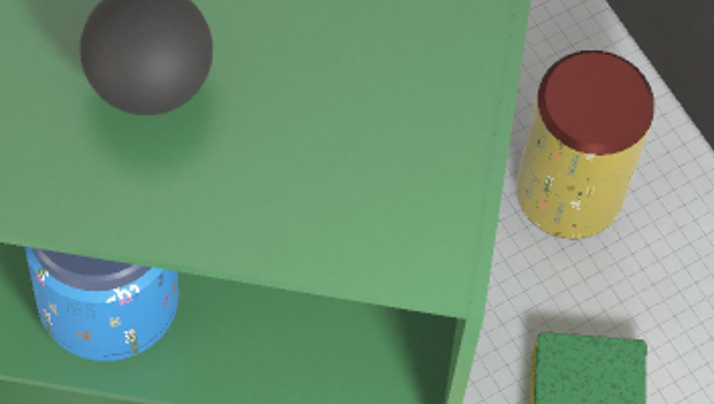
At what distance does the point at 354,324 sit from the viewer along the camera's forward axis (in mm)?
1150

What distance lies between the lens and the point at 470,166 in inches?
39.31

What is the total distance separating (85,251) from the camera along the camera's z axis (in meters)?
0.975

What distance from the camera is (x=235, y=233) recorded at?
98.0 cm

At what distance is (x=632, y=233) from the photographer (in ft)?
4.513

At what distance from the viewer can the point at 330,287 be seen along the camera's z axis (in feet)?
3.186

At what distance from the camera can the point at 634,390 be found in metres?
1.293

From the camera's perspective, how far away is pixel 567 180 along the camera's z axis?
130.1 cm

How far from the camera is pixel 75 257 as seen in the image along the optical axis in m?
1.050
